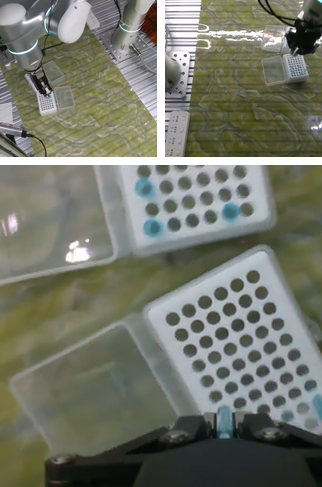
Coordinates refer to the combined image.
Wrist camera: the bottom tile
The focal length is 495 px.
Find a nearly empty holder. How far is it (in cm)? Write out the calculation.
Pixel: (246, 353)
Endpoints: (190, 391), (309, 330)
Apparent size = √((309 − 190)² + (391 − 330)²) = 134 px
Real size ≈ 8.8 cm
Depth = focal length × real size ÷ apparent size = 495 × 8.8 ÷ 134 = 32.5 cm
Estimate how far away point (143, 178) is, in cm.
30.9
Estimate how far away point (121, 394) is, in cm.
39.1
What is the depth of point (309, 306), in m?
0.376
